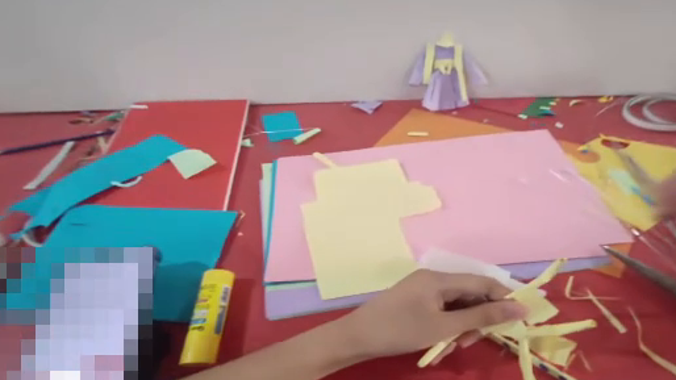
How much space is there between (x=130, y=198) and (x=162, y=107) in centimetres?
21.0

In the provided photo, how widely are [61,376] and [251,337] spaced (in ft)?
0.407

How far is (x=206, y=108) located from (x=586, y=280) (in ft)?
1.714

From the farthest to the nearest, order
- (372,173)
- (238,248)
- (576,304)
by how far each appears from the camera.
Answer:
(372,173) > (238,248) > (576,304)

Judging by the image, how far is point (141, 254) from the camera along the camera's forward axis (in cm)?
35.8

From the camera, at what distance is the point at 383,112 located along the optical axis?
1.794 feet

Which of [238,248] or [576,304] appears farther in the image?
[238,248]

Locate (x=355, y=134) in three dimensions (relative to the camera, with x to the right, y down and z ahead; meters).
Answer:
(0.023, -0.087, 0.509)

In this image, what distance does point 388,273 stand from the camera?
13.48 inches

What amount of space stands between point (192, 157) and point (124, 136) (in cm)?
10.9

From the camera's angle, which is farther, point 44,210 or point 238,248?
point 44,210

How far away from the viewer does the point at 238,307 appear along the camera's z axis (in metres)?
0.346

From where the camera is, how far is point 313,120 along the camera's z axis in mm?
549

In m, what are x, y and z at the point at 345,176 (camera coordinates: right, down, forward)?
(0.010, -0.018, 0.447)

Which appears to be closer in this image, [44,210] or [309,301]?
[309,301]

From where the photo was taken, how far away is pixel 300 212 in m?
0.416

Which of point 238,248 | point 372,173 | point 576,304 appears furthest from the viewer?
point 372,173

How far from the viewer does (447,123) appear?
1.675 ft

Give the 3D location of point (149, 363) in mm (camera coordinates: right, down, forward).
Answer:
(-134, 165, 293)

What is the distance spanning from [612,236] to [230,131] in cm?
44.9

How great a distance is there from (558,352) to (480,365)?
5.6cm

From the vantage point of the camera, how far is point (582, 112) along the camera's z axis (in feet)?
1.669

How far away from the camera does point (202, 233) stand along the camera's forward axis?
1.342 ft
